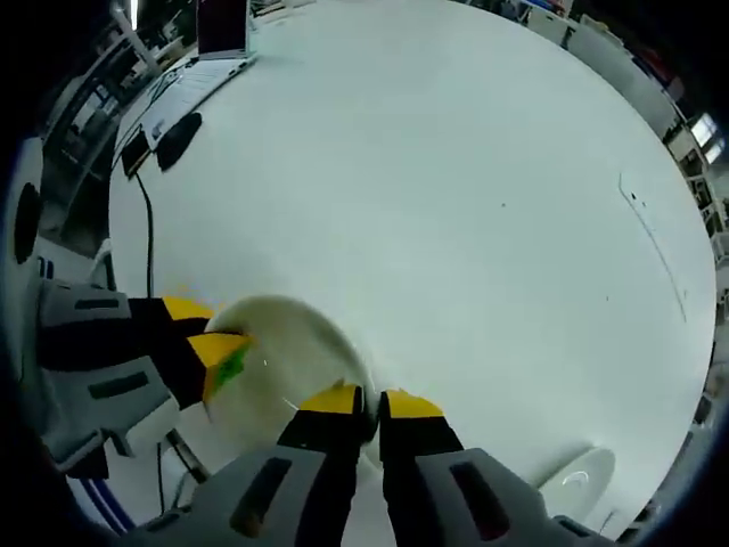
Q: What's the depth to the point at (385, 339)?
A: about 6.4 in
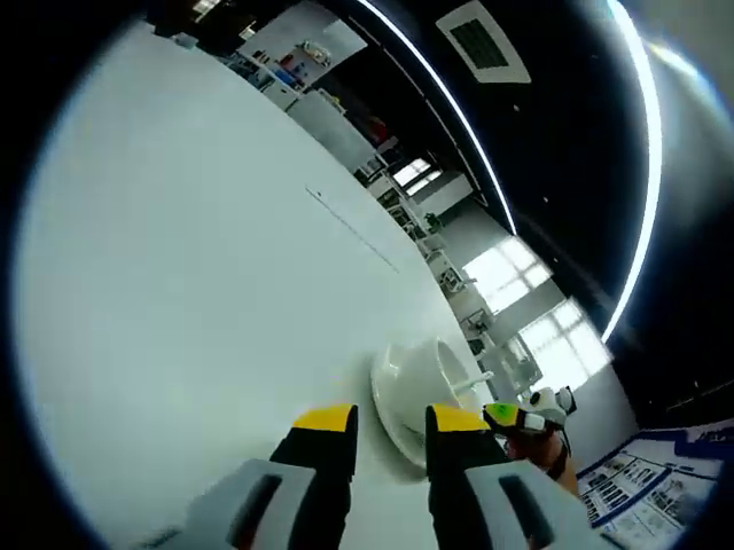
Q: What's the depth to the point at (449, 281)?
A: about 183.5 in
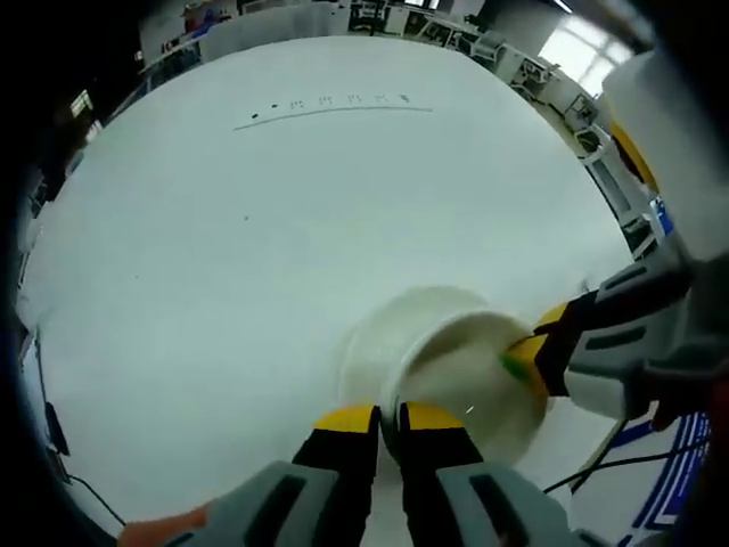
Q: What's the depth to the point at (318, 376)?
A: about 6.6 in
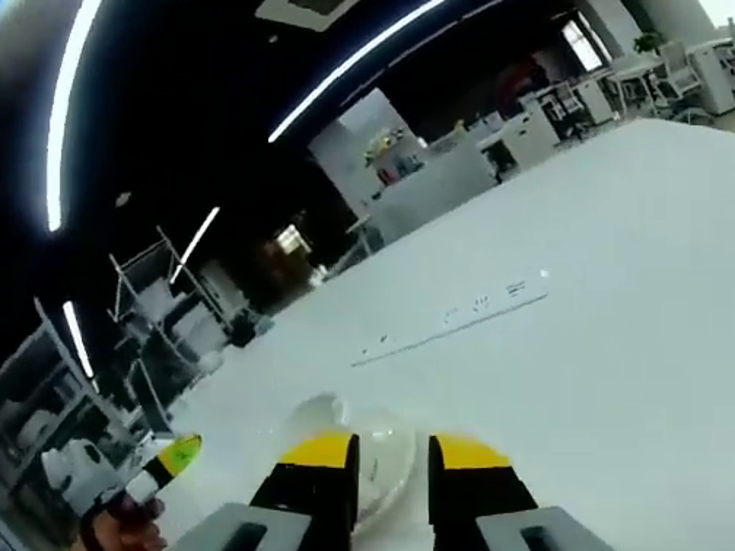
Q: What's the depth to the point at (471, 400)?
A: about 9.2 in
